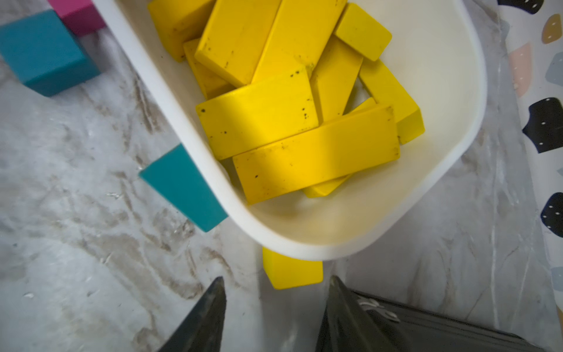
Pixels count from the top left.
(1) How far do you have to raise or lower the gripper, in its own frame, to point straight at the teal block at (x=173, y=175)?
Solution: The up/down offset of the teal block at (x=173, y=175) from the tool axis, in the end effector's frame, is 46 millimeters up.
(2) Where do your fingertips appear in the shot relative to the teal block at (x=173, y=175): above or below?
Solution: The fingertips appear below the teal block at (x=173, y=175) in the shot.
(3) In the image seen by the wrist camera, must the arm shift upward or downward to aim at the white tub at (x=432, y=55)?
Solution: Judging by the wrist camera, the tool tip reaches alignment with the white tub by moving up.
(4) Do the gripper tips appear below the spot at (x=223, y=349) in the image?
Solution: No.
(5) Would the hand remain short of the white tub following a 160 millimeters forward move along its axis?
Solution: no
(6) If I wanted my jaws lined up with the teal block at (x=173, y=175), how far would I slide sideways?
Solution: Seen from the wrist camera, the teal block at (x=173, y=175) is offset from the fingertips by 50 millimeters to the left.
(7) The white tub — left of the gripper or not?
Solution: no
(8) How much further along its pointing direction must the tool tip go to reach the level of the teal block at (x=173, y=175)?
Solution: Only counting the approach direction, the teal block at (x=173, y=175) is forward of the fingertip plane by 20 millimeters.
